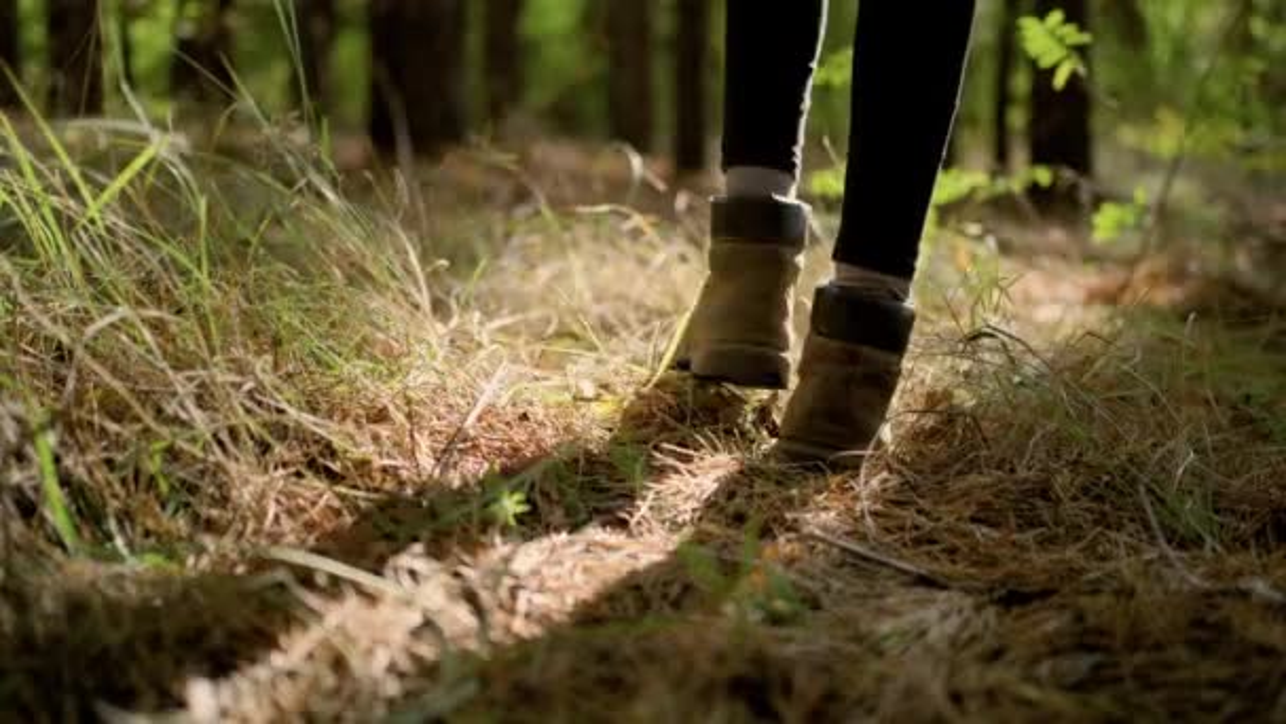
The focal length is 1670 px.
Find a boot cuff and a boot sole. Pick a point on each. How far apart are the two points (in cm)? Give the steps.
Boot cuff: pixel (760, 221), depth ≈ 162.8 cm
Boot sole: pixel (817, 456), depth ≈ 154.0 cm
Difference across the image ≈ 22.9 cm
Depth difference = 162.8 − 154.0 = 8.8 cm
Total distance = √(difference across the image² + depth difference²) = √(22.9² + 8.8²) = 24.5 cm
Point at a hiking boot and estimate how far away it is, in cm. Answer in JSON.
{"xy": [747, 295], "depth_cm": 162.3}
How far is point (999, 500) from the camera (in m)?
1.49
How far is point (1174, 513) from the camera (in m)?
1.46
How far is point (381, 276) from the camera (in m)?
1.70
